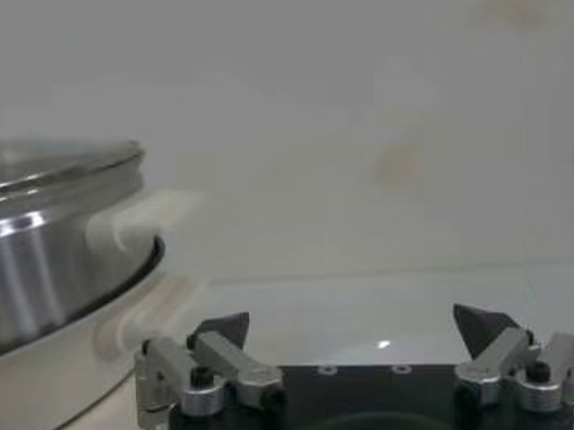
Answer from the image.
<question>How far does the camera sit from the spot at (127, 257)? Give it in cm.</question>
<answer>33.2 cm</answer>
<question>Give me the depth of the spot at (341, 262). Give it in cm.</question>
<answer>67.3 cm</answer>
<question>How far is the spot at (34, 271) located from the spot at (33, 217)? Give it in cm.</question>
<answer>2.8 cm</answer>
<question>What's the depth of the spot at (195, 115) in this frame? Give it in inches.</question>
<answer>25.5 in</answer>
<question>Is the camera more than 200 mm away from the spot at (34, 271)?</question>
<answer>yes</answer>
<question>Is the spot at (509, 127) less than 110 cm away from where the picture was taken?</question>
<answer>yes</answer>
